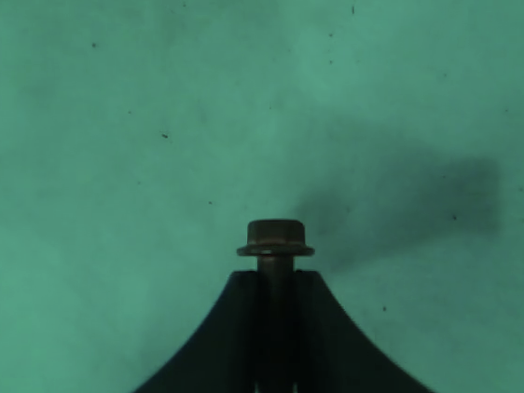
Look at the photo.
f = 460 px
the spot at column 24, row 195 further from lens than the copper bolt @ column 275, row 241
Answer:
yes
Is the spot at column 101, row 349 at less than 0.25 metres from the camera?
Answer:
yes
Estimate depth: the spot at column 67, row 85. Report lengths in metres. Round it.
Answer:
0.15 metres
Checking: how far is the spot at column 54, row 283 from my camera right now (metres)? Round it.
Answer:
0.15 metres
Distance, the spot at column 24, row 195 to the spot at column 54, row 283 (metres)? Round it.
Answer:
0.03 metres
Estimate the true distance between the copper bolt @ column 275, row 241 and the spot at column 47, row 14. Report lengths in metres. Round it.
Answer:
0.10 metres
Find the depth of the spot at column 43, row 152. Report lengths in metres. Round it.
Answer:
0.15 metres
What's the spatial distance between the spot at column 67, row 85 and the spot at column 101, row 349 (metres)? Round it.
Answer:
0.09 metres
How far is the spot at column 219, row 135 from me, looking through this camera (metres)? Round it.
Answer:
0.15 metres
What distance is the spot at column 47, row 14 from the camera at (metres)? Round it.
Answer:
0.14 metres
